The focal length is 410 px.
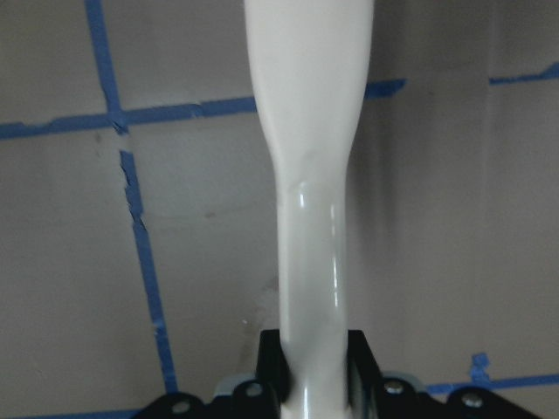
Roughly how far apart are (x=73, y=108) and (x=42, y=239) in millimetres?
97

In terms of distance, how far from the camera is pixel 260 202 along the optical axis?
277mm

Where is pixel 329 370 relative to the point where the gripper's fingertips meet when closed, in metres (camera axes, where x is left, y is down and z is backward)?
(-0.005, -0.001, 0.018)

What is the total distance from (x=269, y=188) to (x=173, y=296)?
10.8 cm

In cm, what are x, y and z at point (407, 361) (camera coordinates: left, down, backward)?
(-9.7, 11.7, -31.2)

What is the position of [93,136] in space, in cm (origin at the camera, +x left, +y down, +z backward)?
(12.3, -4.8, -26.6)

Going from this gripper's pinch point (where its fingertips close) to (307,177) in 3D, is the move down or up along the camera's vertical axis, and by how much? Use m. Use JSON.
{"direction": "up", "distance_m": 0.069}

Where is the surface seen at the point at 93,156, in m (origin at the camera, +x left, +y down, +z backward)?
(0.125, -0.035, -0.270)

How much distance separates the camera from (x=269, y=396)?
0.111 m

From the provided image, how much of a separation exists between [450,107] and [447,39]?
0.134 ft

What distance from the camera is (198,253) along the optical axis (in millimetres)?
289

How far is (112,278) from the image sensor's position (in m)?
0.295

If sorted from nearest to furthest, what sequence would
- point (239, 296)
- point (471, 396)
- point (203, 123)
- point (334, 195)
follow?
1. point (471, 396)
2. point (334, 195)
3. point (203, 123)
4. point (239, 296)

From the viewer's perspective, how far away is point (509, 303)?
0.297 m

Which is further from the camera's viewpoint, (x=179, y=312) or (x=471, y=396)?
(x=179, y=312)

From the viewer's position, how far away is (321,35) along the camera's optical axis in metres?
0.132

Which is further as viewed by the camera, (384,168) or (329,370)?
(384,168)

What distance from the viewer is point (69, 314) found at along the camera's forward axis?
0.305m

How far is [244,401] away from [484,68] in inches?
9.46

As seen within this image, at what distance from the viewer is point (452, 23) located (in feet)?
0.799

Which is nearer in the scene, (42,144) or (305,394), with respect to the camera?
(305,394)

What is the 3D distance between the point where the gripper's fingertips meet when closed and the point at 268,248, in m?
0.132

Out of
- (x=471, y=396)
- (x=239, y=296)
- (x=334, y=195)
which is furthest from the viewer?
(x=239, y=296)

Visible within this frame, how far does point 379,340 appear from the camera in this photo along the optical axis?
1.007 ft

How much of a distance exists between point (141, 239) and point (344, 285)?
18.6 cm

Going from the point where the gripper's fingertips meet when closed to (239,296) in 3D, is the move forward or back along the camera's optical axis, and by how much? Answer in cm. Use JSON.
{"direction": "forward", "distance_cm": 13.8}

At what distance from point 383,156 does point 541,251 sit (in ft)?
0.438
